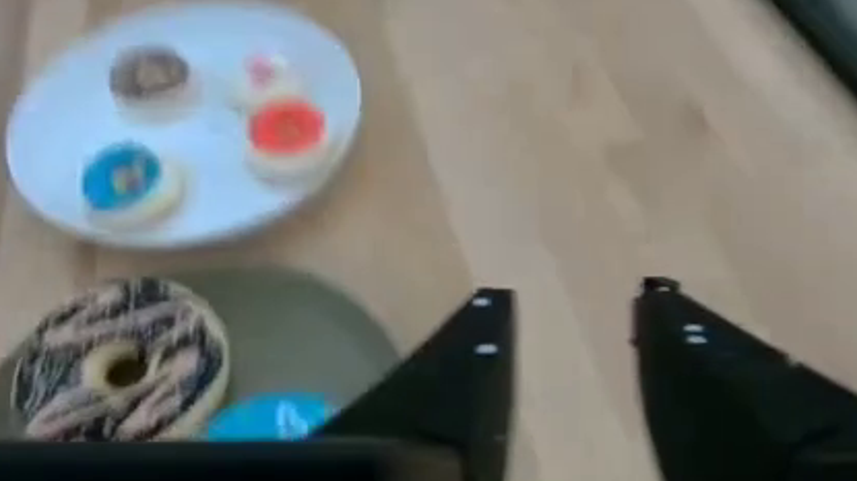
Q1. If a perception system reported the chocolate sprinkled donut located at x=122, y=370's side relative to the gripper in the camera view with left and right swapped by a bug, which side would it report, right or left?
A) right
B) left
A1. A)

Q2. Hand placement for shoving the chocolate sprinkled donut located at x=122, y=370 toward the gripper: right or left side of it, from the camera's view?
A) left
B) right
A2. A)

